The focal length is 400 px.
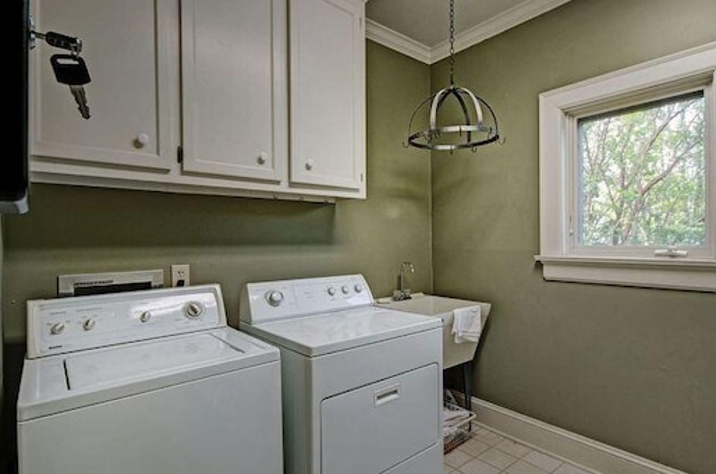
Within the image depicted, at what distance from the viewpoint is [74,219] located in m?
1.70

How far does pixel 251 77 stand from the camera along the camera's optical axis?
1.80 metres

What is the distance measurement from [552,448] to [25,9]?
2.74 metres

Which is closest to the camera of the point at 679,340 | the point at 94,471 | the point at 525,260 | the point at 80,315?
the point at 94,471

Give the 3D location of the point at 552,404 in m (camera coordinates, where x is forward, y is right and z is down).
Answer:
(2.27, 1.14, 0.98)

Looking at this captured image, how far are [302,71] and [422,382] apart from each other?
1.56 meters

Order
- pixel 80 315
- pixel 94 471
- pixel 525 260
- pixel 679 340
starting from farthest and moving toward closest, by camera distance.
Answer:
pixel 525 260
pixel 679 340
pixel 80 315
pixel 94 471

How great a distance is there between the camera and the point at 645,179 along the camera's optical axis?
1993mm

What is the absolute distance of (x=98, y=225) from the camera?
174cm

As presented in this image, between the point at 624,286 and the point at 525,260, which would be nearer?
the point at 624,286

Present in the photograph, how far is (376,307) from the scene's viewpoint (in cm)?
230

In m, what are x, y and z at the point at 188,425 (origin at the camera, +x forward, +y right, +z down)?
(1.23, -0.50, 0.57)

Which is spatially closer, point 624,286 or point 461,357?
point 624,286

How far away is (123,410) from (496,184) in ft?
7.42

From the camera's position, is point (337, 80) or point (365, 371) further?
point (337, 80)

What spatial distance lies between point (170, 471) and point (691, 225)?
2326mm

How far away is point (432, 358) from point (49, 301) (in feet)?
5.06

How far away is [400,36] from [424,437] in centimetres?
248

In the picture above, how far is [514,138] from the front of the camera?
2.46 m

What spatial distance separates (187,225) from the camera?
194 centimetres

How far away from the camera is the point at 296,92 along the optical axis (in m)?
1.92

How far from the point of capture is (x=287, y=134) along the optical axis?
1907 mm

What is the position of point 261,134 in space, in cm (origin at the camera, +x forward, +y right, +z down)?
(183, -43, -46)
